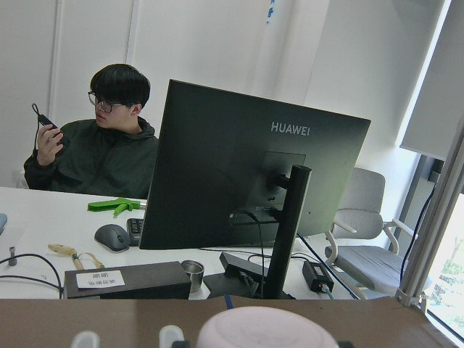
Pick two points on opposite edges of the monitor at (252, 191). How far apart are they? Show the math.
Real span ~ 31.4 cm
Endpoints: (242, 244), (270, 100)
Span in the image = sqrt((270 - 242)**2 + (244 - 100)**2) = 147 px
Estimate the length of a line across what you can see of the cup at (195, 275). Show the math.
Real span ~ 6.6 cm
Endpoints: (191, 260), (200, 289)
Span in the image = sqrt((200 - 191)**2 + (289 - 260)**2) = 30 px
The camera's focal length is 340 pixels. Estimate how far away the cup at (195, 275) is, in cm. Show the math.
Depth = focal length * real span / span in the image = 340 * 6.6 / 30 = 74.8 cm
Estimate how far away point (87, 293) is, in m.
0.579
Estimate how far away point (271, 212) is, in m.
0.740
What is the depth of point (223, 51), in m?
2.319
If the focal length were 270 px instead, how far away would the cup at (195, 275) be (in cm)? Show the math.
Depth = focal length * real span / span in the image = 270 * 6.6 / 30 = 59.4 cm
